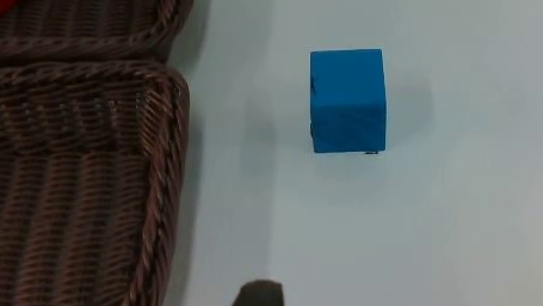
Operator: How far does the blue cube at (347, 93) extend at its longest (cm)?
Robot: Along its longest axis, the blue cube at (347, 93) measures 6.6 cm.
